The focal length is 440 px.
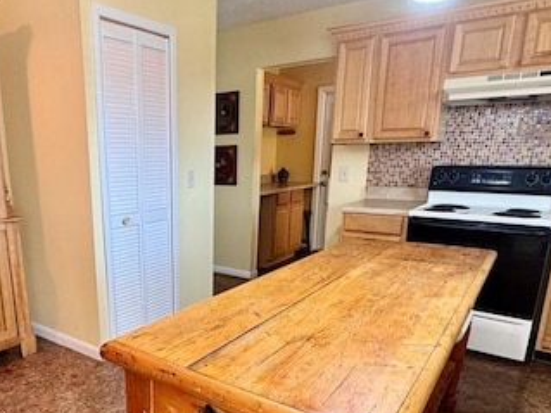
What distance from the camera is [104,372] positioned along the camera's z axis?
95.6 inches

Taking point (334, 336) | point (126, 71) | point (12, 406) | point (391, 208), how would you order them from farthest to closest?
point (391, 208) → point (126, 71) → point (12, 406) → point (334, 336)

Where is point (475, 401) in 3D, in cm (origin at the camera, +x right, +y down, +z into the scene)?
(106, 109, 256)

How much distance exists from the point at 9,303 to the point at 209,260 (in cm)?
166

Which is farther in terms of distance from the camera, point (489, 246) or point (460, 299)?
point (489, 246)

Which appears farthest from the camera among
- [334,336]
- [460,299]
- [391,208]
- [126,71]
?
[391,208]

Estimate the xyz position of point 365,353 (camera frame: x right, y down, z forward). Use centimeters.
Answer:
(20, 35, 105)

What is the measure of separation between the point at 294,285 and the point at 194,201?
6.73ft

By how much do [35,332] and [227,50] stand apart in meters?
3.26

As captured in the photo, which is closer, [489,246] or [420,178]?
[489,246]

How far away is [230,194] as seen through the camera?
4686 millimetres

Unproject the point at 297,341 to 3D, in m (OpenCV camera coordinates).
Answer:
(0.05, 0.34, 1.08)

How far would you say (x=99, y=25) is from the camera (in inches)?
98.5

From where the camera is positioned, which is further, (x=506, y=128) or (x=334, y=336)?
(x=506, y=128)

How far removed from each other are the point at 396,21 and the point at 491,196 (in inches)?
55.2

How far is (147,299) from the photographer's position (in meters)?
2.98

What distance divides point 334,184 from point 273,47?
1386mm

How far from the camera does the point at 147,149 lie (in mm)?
2907

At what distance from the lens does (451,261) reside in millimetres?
2052

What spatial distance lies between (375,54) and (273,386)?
126 inches

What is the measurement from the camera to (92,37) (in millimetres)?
2451

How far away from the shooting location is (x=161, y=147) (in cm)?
303

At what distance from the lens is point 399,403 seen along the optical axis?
84cm
